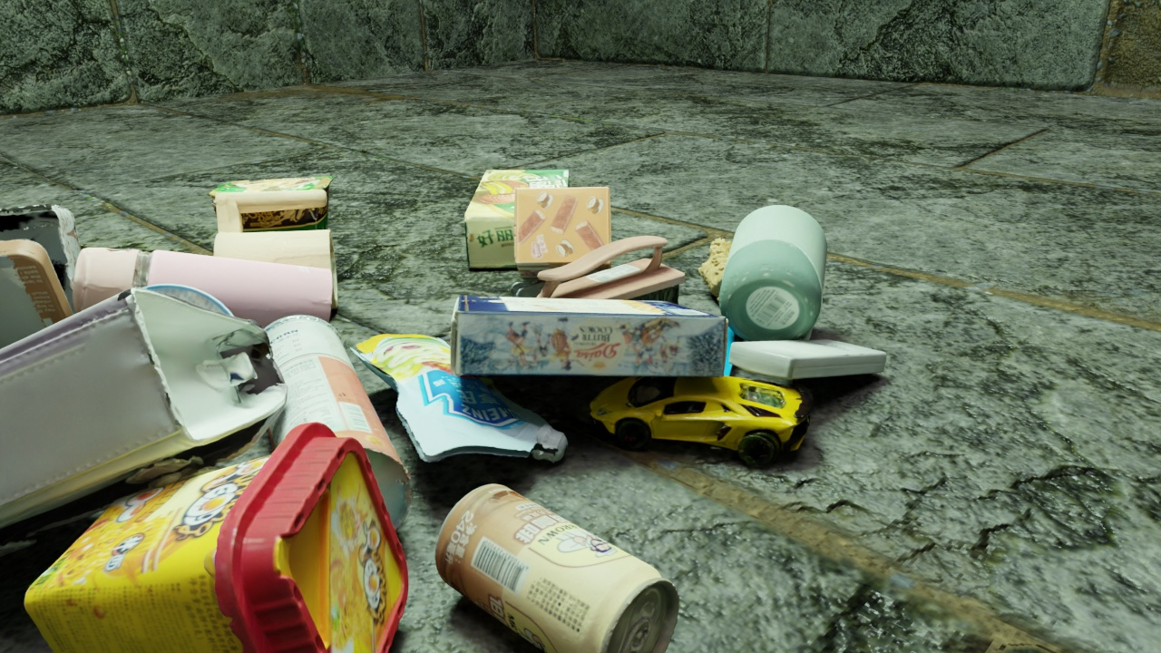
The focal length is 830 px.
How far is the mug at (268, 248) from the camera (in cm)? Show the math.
Edges: (213, 248), (333, 248)
True span across the view ≈ 11.6 cm
Apparent span = 333 - 213 = 120 px
Distance from the camera = focal length · true span / apparent span = 830 · 11.6 / 120 = 80.2 cm
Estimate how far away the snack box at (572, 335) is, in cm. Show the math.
Edges: (451, 335), (726, 335)
True span across the view ≈ 20.7 cm
Apparent span = 726 - 451 = 275 px
Distance from the camera = focal length · true span / apparent span = 830 · 20.7 / 275 = 62.5 cm
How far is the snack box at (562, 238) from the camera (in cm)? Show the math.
Edges: (513, 232), (611, 232)
True span across the view ≈ 9.9 cm
Apparent span = 611 - 513 = 98 px
Distance from the camera = focal length · true span / apparent span = 830 · 9.9 / 98 = 83.8 cm
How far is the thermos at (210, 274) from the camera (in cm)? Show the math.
Edges: (74, 275), (333, 298)
True span across the view ≈ 22.6 cm
Apparent span = √((333 - 74)² + (298 - 275)²) = 260 px
Distance from the camera = focal length · true span / apparent span = 830 · 22.6 / 260 = 72.1 cm
